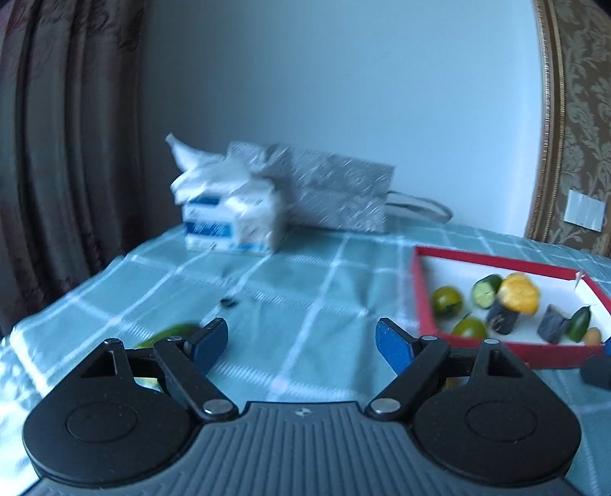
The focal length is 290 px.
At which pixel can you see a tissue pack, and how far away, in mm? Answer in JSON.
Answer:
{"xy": [229, 218], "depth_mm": 366}

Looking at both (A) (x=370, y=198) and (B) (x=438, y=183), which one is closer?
(A) (x=370, y=198)

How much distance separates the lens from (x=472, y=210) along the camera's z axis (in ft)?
2.237

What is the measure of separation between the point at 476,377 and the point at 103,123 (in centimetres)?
92.3

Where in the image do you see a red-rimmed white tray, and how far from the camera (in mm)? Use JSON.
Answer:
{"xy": [420, 290], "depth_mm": 263}

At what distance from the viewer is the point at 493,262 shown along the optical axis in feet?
1.111

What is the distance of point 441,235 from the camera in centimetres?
49.5

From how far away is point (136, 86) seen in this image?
74.4 cm

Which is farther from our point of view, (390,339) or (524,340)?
(524,340)

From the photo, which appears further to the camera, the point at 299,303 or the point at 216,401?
the point at 299,303

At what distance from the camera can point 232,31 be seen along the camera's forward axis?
2.131 ft

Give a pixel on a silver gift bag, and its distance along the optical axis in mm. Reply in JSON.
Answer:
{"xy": [336, 198], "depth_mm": 470}

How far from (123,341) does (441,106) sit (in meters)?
0.799

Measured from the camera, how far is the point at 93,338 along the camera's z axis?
210 millimetres

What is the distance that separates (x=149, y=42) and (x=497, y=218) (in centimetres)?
127.9

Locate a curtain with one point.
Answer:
(65, 153)

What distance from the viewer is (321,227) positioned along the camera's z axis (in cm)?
48.1

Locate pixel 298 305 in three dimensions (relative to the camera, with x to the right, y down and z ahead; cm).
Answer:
(-0.5, 5.2, 28.6)

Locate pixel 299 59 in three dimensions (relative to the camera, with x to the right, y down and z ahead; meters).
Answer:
(-0.008, -0.534, 0.651)

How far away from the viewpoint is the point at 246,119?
0.755m

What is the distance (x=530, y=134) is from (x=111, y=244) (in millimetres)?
1254

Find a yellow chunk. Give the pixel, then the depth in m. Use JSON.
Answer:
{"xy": [519, 294], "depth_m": 0.209}
